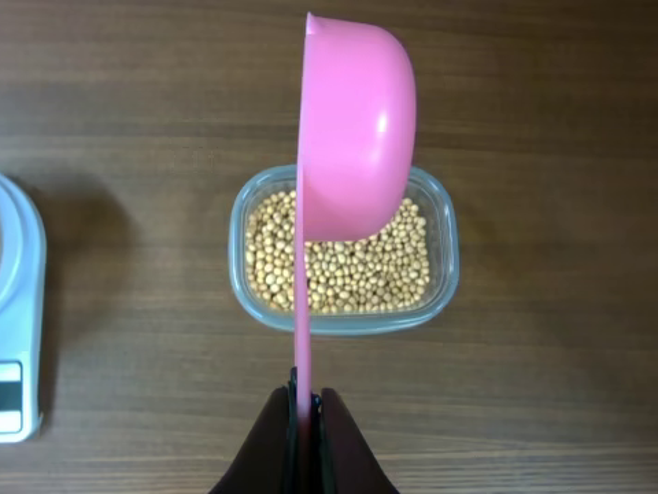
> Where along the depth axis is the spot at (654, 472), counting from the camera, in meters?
About 0.376 meters.
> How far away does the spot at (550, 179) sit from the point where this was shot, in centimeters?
About 41.3 centimeters.
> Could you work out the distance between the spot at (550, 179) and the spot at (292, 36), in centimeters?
About 27.2 centimeters.
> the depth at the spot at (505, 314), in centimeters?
About 38.8 centimeters.
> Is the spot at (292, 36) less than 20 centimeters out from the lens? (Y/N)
N.
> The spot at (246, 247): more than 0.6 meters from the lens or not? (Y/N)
N.
